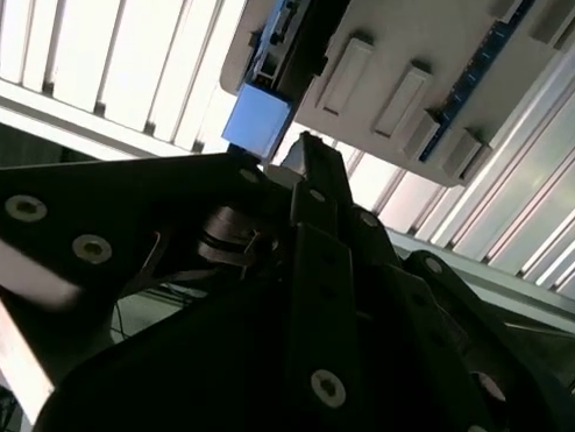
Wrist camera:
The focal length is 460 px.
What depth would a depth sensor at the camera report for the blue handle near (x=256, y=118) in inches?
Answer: 7.3 inches
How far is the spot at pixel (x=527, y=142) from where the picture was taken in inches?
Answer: 14.1 inches
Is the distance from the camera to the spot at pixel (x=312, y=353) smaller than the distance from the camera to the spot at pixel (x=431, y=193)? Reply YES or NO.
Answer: YES
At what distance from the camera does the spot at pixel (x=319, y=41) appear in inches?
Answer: 6.8 inches
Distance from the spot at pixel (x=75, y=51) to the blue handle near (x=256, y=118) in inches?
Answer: 8.3 inches
